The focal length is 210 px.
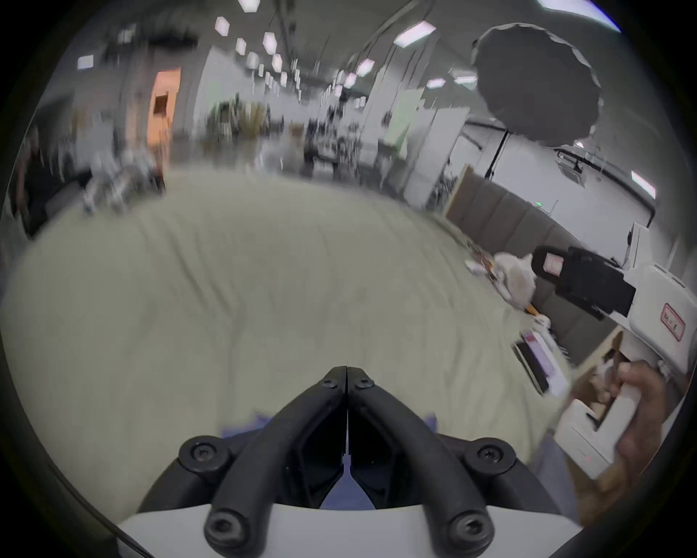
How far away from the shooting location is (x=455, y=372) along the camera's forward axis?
0.978 feet

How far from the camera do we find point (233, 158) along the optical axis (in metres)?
2.986

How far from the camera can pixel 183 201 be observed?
43.8 centimetres

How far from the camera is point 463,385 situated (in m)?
0.280

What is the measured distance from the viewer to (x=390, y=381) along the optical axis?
0.258 m

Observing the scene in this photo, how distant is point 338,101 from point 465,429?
14.359 feet

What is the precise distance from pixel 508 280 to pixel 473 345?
1.356ft

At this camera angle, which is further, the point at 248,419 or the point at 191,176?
the point at 191,176

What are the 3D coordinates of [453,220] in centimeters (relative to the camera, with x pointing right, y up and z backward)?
(63.0, 35.5, -110.0)

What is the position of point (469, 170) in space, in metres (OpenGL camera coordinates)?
(0.717, 0.649, -0.972)

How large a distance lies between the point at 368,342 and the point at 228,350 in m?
0.197

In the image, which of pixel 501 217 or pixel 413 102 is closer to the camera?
pixel 501 217

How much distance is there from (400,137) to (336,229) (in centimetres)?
358.6

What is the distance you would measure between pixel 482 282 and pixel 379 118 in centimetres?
576.3

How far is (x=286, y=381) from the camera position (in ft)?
0.714

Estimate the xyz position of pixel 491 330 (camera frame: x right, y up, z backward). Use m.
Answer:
(0.355, -0.127, -0.422)

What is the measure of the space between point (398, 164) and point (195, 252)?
4117 mm

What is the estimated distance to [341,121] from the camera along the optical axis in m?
3.027

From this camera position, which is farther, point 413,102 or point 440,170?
point 413,102

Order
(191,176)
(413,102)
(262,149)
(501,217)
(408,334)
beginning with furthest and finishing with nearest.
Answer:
(262,149), (413,102), (501,217), (191,176), (408,334)

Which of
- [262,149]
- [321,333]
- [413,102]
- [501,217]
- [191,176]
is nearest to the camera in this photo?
[321,333]

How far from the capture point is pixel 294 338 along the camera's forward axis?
0.875 feet

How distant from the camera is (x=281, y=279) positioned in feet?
1.125
